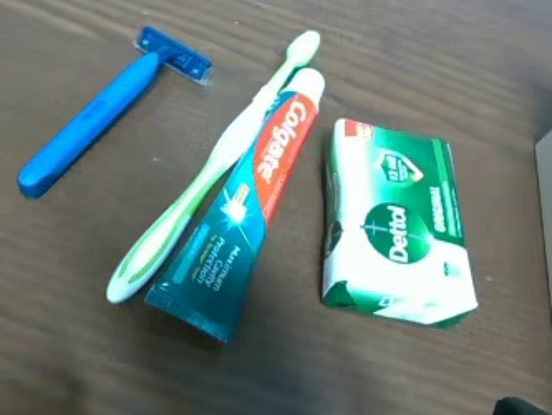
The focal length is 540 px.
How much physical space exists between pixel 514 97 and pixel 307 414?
0.790 feet

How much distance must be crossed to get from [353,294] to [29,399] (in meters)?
0.12

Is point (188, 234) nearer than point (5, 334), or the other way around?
point (5, 334)

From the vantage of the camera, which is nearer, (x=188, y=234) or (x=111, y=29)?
(x=188, y=234)

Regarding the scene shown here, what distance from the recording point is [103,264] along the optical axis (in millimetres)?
205

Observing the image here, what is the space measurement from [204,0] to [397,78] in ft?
0.39

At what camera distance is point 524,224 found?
0.927ft

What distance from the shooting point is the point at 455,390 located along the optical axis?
218 millimetres

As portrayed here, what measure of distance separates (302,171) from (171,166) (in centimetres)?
6.3

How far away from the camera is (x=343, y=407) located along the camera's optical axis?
0.20 m

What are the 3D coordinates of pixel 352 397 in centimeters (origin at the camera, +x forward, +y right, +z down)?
(20.4, 2.8, 7.2)

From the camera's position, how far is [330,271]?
0.21 metres

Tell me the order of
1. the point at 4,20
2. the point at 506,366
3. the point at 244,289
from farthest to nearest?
the point at 4,20
the point at 506,366
the point at 244,289

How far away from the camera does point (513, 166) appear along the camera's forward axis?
12.01 inches

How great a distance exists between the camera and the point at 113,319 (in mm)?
193

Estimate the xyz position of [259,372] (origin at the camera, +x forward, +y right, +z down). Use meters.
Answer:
(0.199, -0.007, 0.062)

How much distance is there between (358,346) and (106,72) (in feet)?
0.57

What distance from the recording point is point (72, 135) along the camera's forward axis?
8.65 inches

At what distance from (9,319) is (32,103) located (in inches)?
4.16

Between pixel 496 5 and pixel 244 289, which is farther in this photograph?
pixel 496 5

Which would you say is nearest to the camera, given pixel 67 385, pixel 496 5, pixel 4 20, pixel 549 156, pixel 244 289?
pixel 67 385

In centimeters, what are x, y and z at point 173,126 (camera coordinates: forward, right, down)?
(25.4, -4.9, -3.8)

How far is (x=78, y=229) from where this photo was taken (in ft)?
0.69
